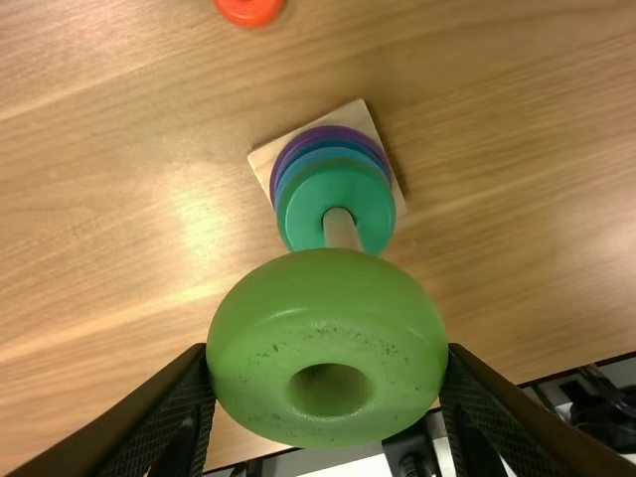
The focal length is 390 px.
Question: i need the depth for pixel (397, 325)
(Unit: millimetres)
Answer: The camera is 76 mm from pixel (397, 325).

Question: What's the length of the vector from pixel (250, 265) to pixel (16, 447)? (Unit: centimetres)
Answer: Around 28.4 cm, point to point.

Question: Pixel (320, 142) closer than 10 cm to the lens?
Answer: No

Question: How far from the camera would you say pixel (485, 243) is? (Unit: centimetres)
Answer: 30.2 cm from the camera.

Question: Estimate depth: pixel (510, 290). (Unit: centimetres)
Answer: It's 31.7 cm away.

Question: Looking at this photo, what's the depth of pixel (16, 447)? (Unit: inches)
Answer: Close to 13.8 in.

